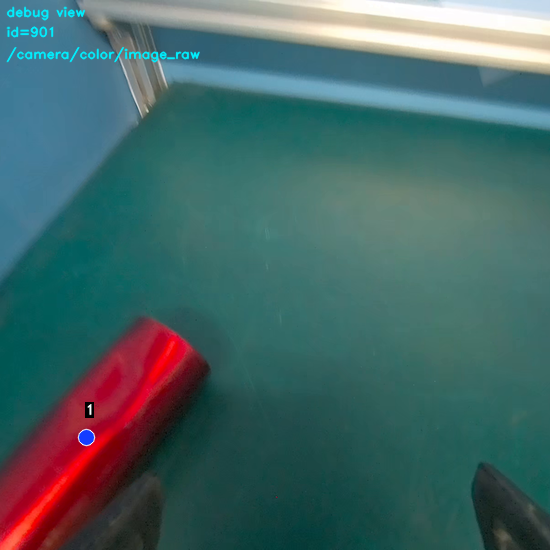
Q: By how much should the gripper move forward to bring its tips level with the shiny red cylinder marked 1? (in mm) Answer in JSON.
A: {"value_mm": 34}
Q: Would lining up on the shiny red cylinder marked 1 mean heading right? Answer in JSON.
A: {"value": false}
